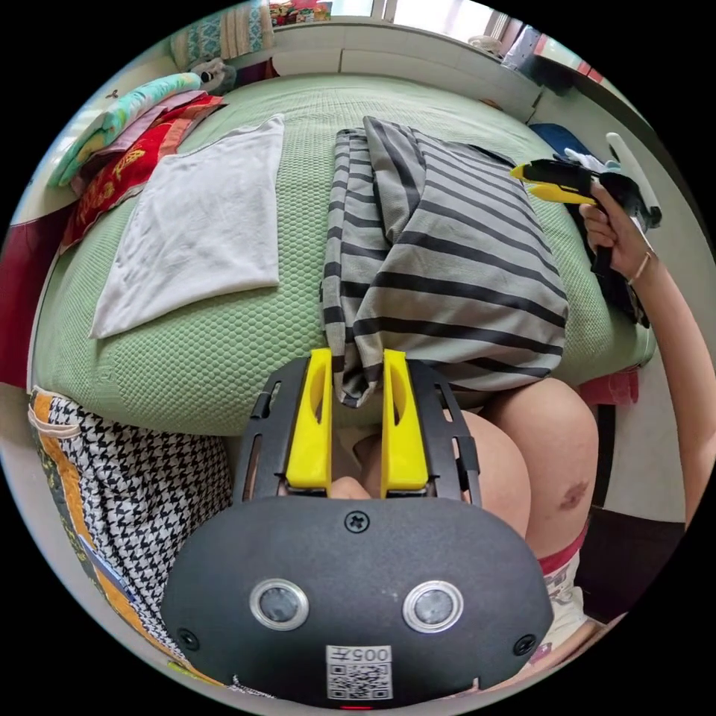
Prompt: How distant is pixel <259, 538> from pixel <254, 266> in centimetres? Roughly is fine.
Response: 23 cm

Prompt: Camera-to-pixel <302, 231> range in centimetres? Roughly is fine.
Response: 20 cm

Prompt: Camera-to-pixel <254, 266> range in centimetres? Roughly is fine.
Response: 19 cm

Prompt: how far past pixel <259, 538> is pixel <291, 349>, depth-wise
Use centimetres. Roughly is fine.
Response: 15 cm

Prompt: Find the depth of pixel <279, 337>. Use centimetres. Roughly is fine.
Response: 19 cm

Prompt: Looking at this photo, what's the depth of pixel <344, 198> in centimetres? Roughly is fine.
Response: 19 cm

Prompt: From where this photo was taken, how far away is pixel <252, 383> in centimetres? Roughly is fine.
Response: 19 cm

